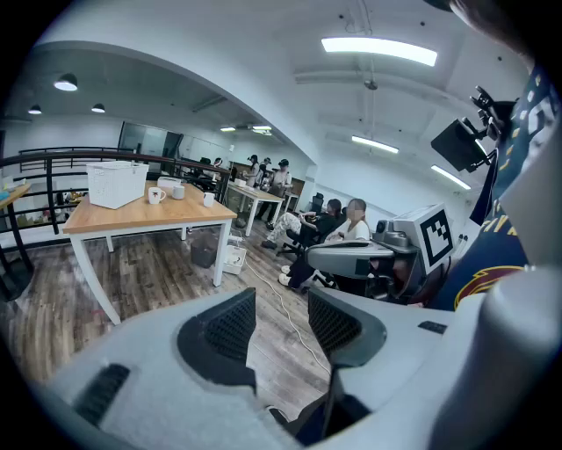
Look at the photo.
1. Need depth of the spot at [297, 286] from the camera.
140.8 centimetres.
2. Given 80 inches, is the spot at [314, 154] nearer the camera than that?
No.
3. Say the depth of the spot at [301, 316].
111.9 centimetres.
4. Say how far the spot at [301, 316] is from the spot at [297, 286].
34.4 centimetres.
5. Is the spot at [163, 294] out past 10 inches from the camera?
Yes.
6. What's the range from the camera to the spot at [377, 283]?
13.4 centimetres.
